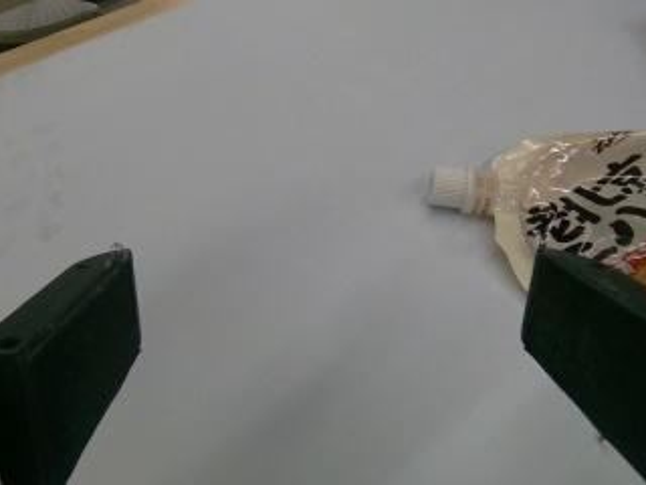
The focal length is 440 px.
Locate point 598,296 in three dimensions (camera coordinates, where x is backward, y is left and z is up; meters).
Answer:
(-0.079, -0.047, -0.009)

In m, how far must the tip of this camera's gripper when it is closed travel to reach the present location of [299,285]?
0.072

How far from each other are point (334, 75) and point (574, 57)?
144mm

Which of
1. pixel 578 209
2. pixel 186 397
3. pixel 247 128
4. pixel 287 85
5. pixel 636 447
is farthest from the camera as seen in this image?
pixel 287 85

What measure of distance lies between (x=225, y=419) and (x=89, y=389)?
0.289 feet

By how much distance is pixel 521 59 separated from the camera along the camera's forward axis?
0.917ft

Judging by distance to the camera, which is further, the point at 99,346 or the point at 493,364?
the point at 493,364

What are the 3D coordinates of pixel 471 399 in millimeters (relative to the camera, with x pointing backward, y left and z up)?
(-154, -50, -53)

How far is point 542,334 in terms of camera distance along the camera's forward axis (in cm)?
9.2

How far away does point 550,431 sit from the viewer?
0.484 ft

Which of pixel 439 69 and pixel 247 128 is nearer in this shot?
pixel 247 128

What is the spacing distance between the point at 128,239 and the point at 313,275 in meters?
0.092

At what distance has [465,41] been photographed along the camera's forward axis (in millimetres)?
295

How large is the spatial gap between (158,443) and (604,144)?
0.710 feet

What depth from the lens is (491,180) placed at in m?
0.197

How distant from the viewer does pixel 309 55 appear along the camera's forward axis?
296mm

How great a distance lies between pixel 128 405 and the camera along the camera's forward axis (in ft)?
0.508

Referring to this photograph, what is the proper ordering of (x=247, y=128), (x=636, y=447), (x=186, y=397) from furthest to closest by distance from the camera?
(x=247, y=128)
(x=186, y=397)
(x=636, y=447)

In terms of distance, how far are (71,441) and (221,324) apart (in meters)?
0.108

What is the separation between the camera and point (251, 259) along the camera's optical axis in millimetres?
194

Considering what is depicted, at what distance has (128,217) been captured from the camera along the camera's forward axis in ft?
0.695

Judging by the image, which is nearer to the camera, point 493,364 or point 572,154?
point 493,364

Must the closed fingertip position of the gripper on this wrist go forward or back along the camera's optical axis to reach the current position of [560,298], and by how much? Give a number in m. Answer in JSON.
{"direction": "back", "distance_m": 0.027}

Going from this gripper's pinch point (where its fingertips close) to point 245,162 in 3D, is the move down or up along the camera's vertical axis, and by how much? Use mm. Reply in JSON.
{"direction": "up", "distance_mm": 50}

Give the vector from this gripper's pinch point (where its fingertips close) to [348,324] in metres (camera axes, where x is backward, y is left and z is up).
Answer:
(-0.059, -0.010, -0.024)

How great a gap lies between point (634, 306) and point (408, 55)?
0.827ft

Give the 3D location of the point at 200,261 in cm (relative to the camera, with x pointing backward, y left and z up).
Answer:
(-19.4, 5.5, -0.9)
